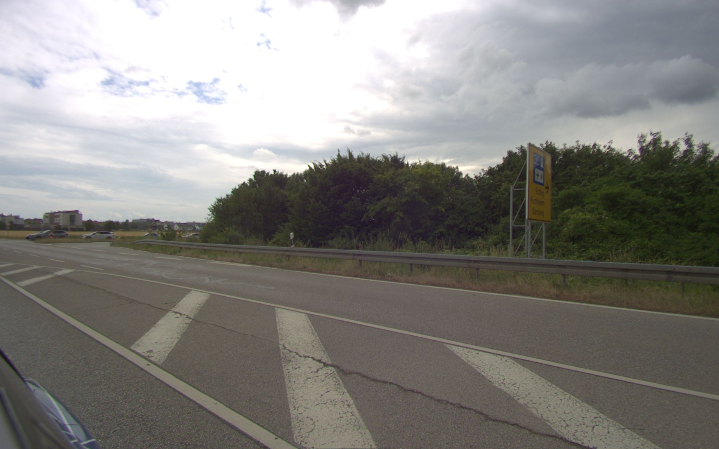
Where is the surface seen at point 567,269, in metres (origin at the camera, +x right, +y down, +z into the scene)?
(4.59, 0.97, 8.03)

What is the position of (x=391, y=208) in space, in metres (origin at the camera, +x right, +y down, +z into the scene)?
(2.05, -0.81, 20.46)

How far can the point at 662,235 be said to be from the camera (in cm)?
1464

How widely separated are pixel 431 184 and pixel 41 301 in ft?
60.6

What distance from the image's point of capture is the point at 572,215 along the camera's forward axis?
52.8 feet

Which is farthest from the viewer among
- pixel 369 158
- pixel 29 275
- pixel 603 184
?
pixel 369 158

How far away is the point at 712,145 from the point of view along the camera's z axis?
16250 mm

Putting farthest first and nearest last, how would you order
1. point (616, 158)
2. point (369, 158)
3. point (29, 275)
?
point (369, 158) → point (616, 158) → point (29, 275)

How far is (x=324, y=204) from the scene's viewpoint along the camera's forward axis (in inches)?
916

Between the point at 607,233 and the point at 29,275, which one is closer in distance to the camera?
the point at 29,275

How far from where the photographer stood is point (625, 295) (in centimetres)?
724

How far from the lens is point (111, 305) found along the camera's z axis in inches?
288

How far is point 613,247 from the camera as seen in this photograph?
14.6 m

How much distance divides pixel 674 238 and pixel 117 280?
19.2 m

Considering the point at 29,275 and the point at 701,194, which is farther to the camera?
the point at 701,194

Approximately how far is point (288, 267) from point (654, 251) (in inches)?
538

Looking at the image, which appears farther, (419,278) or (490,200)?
(490,200)

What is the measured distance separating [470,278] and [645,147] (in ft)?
54.7

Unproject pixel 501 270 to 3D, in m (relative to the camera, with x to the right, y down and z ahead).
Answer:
(3.73, 1.16, 9.40)

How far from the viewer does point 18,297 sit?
27.7 ft

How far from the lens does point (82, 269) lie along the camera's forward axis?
1449 centimetres

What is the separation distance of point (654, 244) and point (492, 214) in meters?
7.01

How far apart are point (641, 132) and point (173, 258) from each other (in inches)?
1013
